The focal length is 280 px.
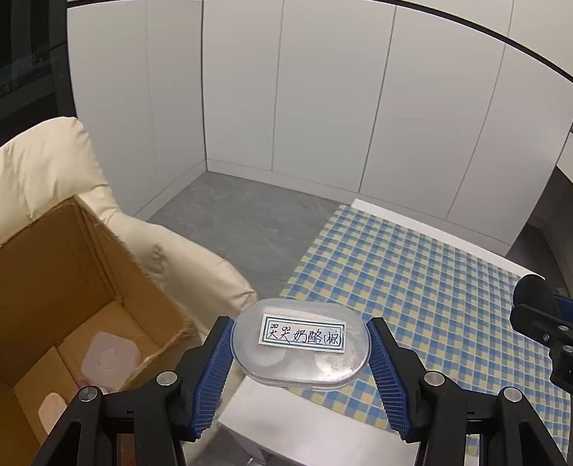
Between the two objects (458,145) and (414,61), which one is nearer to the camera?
(414,61)

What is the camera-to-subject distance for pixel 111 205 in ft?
1.528

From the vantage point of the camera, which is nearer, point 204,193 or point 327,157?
point 327,157

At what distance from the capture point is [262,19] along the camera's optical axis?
1.008 m

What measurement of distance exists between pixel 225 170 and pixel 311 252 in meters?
1.238

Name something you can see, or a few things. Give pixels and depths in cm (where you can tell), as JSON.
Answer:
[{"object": "clear oval container", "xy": [301, 348]}, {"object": "white cabinet doors", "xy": [328, 92], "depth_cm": 114.0}, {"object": "cream armchair", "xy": [24, 171]}, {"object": "open cardboard box", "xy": [47, 309]}]

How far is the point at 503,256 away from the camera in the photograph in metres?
1.230

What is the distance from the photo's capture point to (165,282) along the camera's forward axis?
1.356ft

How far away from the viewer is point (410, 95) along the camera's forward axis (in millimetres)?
1007

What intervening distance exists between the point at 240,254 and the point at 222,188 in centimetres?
51.7

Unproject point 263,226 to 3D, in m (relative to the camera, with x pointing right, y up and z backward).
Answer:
(-0.103, 0.030, -1.283)

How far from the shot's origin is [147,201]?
124.1 cm

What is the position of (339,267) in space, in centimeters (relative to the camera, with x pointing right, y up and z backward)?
(9.2, -5.9, -48.0)

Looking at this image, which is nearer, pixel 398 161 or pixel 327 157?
pixel 398 161

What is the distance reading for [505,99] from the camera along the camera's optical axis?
81.9cm

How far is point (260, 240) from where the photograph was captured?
121.0 centimetres

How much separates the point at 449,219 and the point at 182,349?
1.414 meters

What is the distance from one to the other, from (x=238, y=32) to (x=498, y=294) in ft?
4.619
